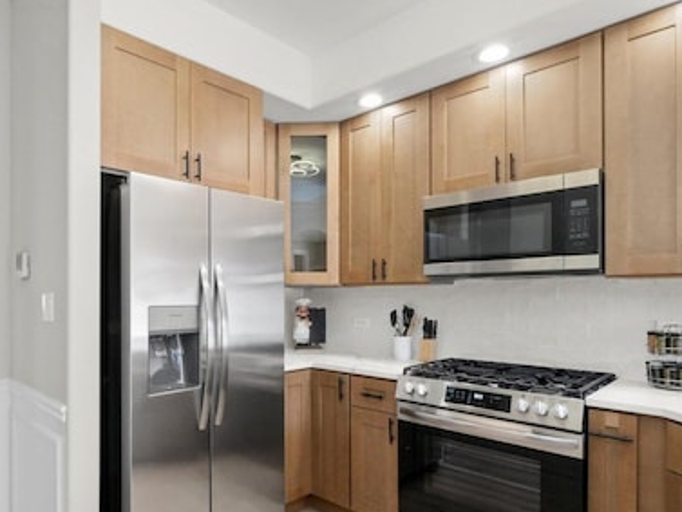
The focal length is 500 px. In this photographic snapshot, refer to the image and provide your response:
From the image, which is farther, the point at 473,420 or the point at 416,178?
the point at 416,178

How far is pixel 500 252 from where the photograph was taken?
8.67 feet

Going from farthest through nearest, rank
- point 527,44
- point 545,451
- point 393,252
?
point 393,252
point 527,44
point 545,451

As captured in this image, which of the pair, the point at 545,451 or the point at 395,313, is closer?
the point at 545,451

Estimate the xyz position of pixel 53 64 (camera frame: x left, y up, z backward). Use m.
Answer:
(1.12, 0.75, -1.85)

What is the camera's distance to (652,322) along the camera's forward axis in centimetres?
257

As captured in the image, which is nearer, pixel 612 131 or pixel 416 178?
pixel 612 131

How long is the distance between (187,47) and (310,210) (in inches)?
49.6

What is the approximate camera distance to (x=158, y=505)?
73.1 inches

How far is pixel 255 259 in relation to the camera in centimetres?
239

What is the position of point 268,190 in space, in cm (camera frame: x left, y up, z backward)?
(47, 41, -320)

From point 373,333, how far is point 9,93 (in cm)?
252

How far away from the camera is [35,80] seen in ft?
6.57

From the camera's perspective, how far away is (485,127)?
109 inches

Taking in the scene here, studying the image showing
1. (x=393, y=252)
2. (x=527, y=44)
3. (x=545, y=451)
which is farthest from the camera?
(x=393, y=252)

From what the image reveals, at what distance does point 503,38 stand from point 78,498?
8.62 ft

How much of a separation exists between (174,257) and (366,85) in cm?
153

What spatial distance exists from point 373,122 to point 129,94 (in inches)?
61.1

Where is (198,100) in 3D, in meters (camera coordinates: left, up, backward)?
(0.71, 0.75, -2.43)

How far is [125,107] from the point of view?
208cm

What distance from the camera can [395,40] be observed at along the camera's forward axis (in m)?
2.83

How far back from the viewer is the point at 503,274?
2.61m

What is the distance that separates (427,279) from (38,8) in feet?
7.41
